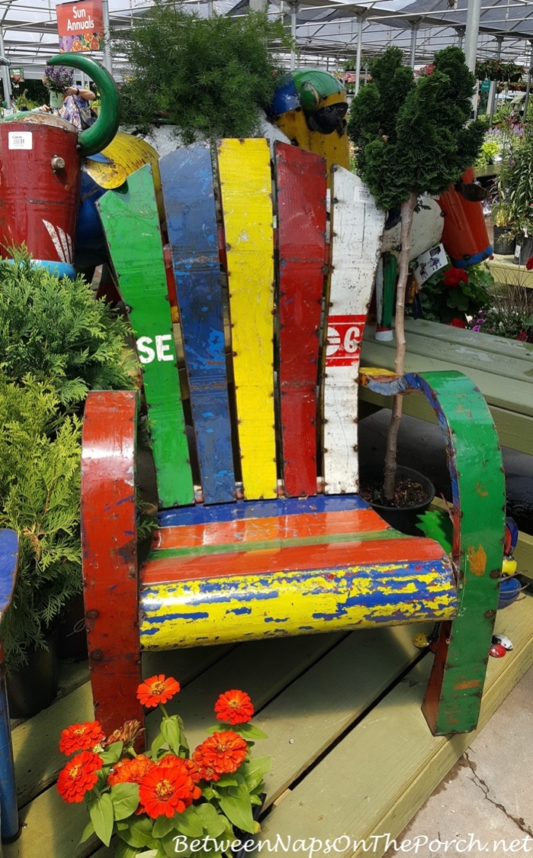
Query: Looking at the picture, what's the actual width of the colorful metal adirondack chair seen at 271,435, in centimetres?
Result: Around 79.7 cm across.
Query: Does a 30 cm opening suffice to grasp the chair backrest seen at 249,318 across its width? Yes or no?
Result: No
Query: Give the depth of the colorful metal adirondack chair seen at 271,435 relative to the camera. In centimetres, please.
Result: Its depth is about 199.0 cm.
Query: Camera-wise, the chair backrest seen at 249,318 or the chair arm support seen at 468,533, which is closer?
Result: The chair arm support, it seems.
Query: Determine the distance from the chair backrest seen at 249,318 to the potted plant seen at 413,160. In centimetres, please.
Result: That's roughly 46.5 cm.
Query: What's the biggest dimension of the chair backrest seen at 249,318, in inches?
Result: Somewhere around 28.7 in.
